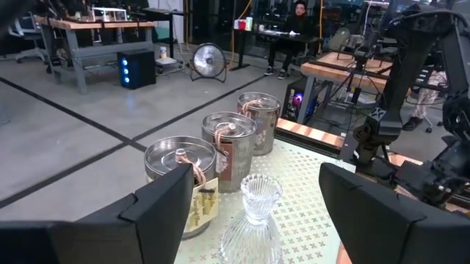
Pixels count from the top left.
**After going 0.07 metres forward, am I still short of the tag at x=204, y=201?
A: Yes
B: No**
A

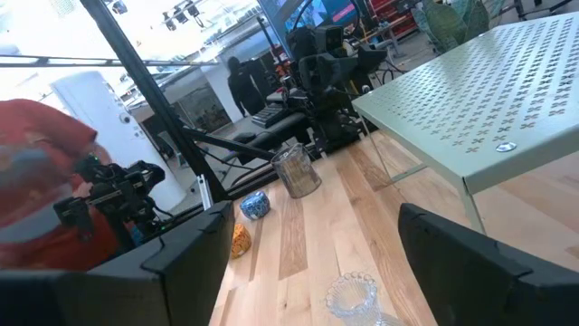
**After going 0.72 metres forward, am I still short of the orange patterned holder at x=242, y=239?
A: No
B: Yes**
A

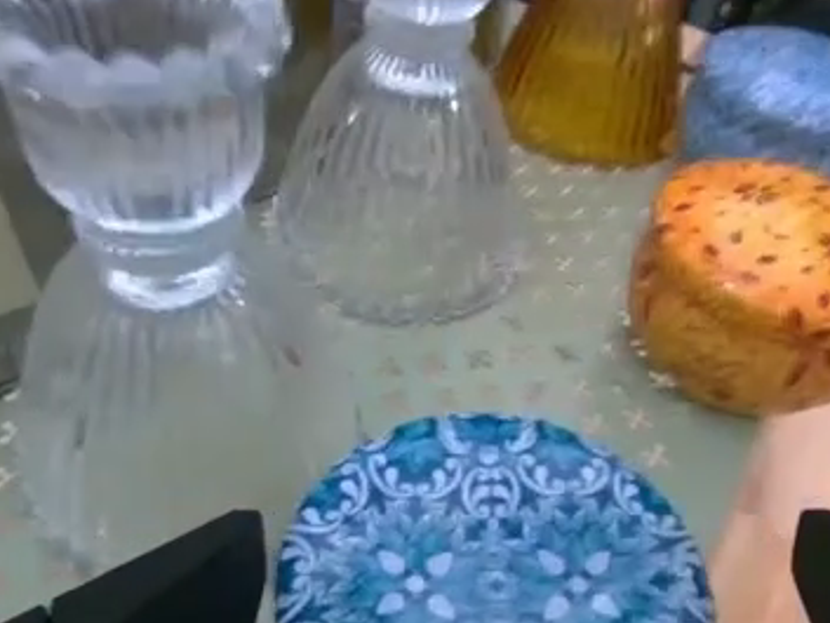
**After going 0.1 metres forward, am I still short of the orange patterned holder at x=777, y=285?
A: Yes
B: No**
B

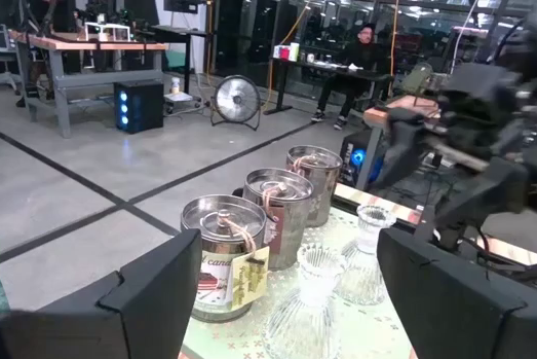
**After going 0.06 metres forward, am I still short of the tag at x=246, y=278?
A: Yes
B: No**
A

